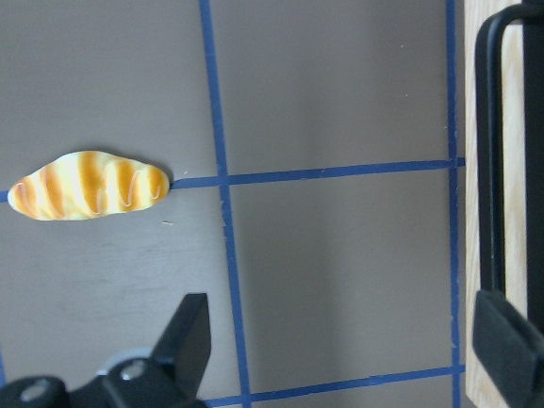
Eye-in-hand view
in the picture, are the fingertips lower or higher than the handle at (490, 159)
The fingertips are lower in the picture.

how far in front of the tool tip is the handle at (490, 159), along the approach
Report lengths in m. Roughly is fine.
That'd be 0.07 m.

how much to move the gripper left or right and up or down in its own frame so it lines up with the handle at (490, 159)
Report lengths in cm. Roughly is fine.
Go 8 cm to the right and 4 cm up.

